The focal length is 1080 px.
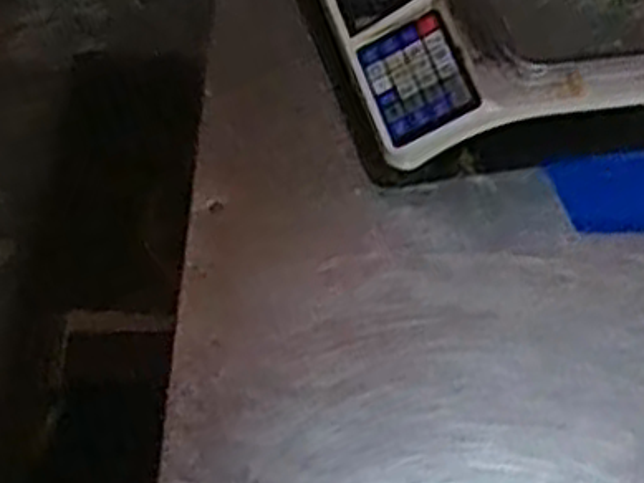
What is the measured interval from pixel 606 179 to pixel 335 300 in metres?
0.258

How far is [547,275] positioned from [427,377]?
0.138m

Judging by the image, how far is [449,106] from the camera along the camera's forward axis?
2.730 ft

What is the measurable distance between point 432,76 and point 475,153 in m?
0.069

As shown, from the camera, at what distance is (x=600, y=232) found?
0.858 metres

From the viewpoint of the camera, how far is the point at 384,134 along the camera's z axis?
0.843 m

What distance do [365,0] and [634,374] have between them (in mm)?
384

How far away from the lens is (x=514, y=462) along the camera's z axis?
729 millimetres

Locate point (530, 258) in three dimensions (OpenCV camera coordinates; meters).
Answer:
(0.164, 0.014, 0.842)

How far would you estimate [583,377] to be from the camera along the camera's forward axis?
779 mm

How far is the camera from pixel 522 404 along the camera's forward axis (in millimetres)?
761

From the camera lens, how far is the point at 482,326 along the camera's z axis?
805mm

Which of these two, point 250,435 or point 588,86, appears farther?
point 588,86

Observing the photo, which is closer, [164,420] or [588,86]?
[164,420]

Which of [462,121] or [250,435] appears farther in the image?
[462,121]

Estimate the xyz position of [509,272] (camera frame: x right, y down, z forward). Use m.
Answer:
(0.146, 0.024, 0.833)

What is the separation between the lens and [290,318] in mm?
785

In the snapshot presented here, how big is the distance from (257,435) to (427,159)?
0.257 metres

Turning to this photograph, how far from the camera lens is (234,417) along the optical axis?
74.2cm

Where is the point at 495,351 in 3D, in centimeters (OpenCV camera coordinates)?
(12.9, 8.2, 79.2)

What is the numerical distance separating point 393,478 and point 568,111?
326 millimetres
